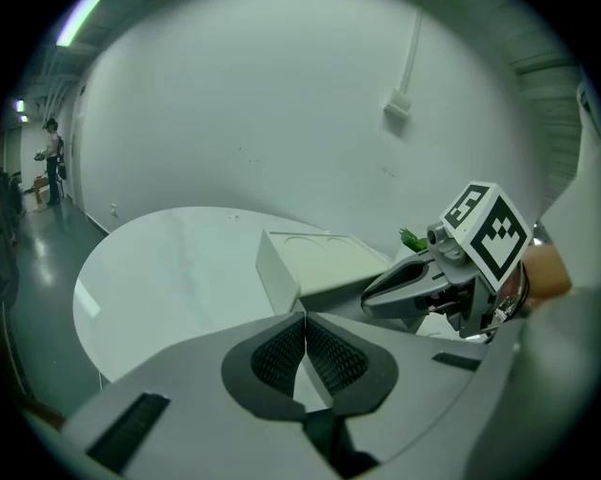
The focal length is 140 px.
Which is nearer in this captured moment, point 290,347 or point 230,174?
point 290,347

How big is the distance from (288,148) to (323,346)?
0.58 m

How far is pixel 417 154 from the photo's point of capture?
1.428 ft

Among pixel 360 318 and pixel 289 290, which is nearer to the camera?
pixel 289 290

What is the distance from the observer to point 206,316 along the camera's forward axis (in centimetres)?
16.1

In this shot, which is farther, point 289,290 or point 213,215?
point 213,215

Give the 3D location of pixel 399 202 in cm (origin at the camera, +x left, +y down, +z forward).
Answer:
(-41.7, -16.0, 52.6)

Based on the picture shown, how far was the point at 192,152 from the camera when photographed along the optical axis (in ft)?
1.66

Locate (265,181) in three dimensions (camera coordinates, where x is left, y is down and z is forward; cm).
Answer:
(14.1, -23.4, 54.4)

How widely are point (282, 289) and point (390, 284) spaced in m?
0.15

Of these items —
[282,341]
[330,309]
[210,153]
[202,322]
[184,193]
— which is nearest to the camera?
[282,341]

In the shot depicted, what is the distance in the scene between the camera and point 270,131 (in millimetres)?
463

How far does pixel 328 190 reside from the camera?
1.768ft

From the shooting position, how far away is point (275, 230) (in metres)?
0.45

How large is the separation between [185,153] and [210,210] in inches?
15.51

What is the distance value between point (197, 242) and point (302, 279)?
24.9 cm

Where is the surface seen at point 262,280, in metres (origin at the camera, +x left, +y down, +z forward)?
(0.068, 0.072, 0.247)

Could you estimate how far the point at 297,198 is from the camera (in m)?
0.56

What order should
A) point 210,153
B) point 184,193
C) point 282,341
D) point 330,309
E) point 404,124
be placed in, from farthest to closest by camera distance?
point 184,193, point 210,153, point 404,124, point 330,309, point 282,341

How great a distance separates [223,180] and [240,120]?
25.6 centimetres

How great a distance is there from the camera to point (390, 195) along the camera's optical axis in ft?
1.71

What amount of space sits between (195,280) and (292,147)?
51.8cm

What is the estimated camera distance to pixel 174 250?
0.756 ft
